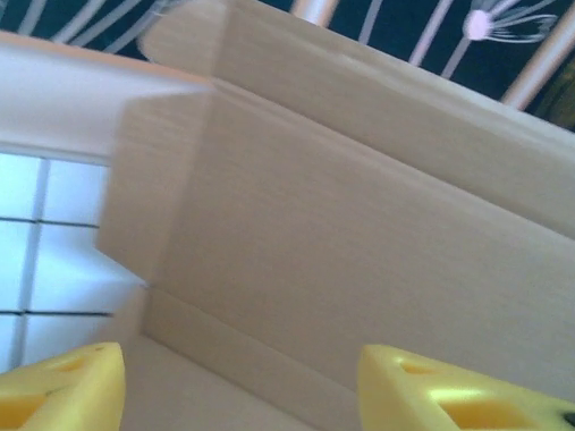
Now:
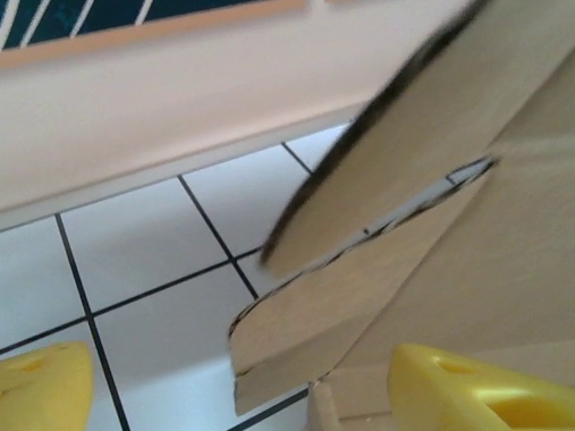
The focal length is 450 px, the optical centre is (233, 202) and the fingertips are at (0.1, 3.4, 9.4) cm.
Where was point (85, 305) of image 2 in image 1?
[37, 214]
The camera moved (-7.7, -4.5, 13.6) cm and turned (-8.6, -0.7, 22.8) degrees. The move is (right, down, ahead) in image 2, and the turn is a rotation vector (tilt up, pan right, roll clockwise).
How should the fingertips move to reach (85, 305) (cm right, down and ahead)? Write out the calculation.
Match in image 1: (37, 214)
Lens distortion: small
Corrected for the turn = (37, 214) rotated by (8.6, 0.7, -22.8) degrees = (51, 222)
Shift in y = 222 - 305 = -83 px
Pixels from centre = 222 - 202 = 20 px
Depth = (focal length * move down - pixels from centre * move ahead) / shift = (450 * (-4.5) - 20 * 13.6) / (-83) = (-2025 - 272) / (-83) = -2297 / (-83) = 27.7 cm
Right of the camera = (x - centre x) * depth / focal length = (85 - 233) * 27.7 / 450 = -9.1 cm
Down from the camera = (y - centre y) * depth / focal length = (305 - 202) * 27.7 / 450 = 6.3 cm
Offset = (right, down, depth) - fingertips = (-9.1, 6.3, 27.7) - (0.1, 3.4, 9.4) = (-9.2, 2.9, 18.3) cm
Is that point where the fingertips would close? no
